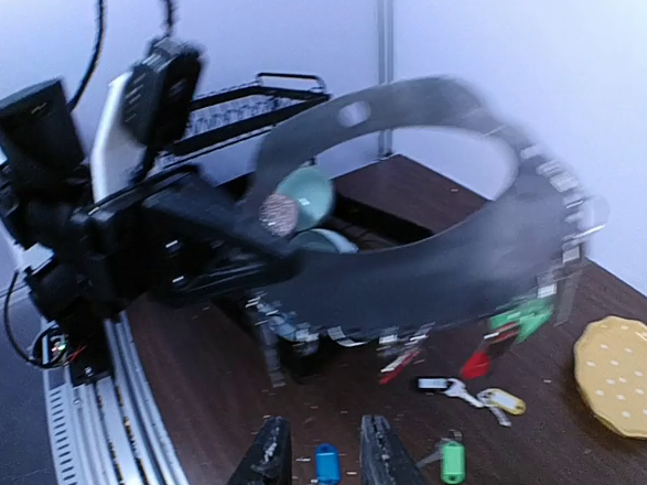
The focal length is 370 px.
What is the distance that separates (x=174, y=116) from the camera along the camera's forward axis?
17.3cm

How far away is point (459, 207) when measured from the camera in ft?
2.30

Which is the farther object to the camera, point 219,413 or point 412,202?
point 412,202

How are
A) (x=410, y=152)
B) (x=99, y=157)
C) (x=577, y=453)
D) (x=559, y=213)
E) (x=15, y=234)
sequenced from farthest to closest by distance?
(x=410, y=152) > (x=577, y=453) > (x=15, y=234) > (x=99, y=157) > (x=559, y=213)

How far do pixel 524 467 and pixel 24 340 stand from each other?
0.73 m

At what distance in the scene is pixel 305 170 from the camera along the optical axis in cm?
62.0

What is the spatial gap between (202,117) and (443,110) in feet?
1.84

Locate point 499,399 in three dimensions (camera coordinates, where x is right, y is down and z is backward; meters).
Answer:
(0.208, 0.186, -0.384)

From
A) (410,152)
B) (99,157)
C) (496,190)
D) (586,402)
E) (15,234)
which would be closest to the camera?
(99,157)

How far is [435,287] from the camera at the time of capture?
16.5cm

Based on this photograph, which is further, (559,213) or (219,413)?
(219,413)

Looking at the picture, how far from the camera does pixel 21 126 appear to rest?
0.536ft

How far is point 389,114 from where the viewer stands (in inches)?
5.61

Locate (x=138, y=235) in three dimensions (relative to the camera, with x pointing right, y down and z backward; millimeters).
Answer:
(-93, -3, -174)

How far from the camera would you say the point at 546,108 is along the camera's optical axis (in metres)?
0.54

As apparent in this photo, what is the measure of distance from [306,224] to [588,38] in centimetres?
54.8

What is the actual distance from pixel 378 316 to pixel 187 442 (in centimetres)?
32.0

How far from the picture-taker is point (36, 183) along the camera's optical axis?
186mm

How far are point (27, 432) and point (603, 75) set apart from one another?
3.189 feet

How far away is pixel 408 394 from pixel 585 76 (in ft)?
1.77

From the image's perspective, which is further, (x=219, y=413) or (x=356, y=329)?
(x=219, y=413)

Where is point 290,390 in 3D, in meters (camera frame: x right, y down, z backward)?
(-0.039, 0.176, -0.422)

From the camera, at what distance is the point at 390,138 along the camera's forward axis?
911 mm
